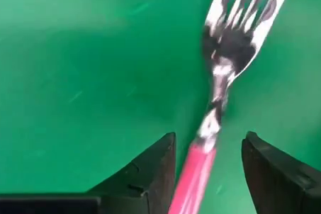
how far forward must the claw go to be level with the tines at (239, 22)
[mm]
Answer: 13 millimetres
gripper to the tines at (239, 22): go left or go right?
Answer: right
